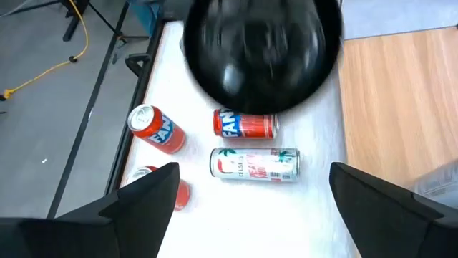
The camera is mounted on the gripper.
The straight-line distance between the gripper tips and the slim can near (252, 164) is twenty-nine centimetres.
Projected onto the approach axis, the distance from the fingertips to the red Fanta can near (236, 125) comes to thirty-one centimetres.
